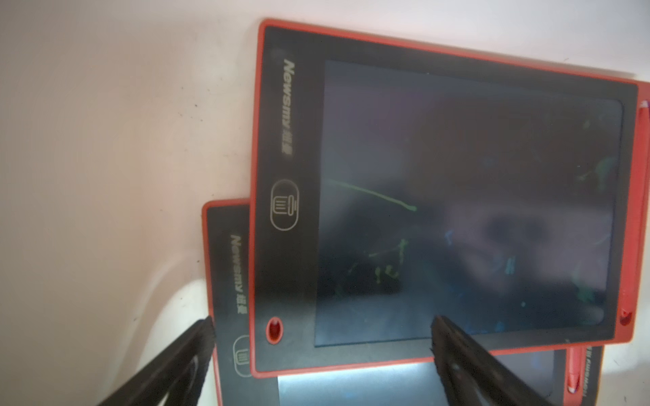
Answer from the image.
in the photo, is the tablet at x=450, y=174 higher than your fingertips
yes
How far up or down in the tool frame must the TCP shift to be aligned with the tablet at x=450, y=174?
up by 46 millimeters
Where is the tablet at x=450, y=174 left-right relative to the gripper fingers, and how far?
right by 66 millimeters
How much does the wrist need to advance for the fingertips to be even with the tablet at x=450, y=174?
around 49 millimeters
